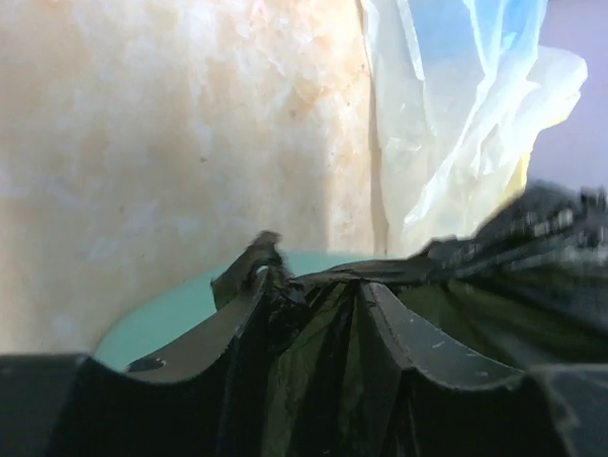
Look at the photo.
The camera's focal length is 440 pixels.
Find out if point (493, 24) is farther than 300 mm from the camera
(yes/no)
Yes.
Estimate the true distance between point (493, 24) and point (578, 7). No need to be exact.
449 mm.
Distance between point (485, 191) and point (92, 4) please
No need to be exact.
420 mm.
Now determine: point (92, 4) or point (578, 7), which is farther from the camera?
Point (578, 7).
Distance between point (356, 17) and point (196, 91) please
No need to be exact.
217 mm.
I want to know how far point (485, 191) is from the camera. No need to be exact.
491 mm.
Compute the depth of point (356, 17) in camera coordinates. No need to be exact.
414 mm.
